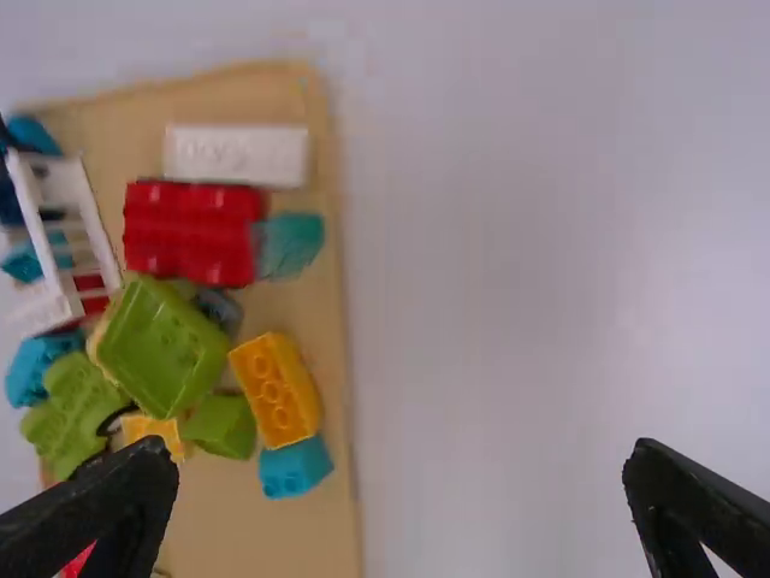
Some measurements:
To get the green block at <159, 344> sliding toward the blue brick at <295, 469>, which side of it do I hit, left or right, camera view?
left
Which side of the orange-yellow brick at <277, 389> is the midpoint between the orange-yellow brick at <277, 389> and the green block at <159, 344>, left or right?
left
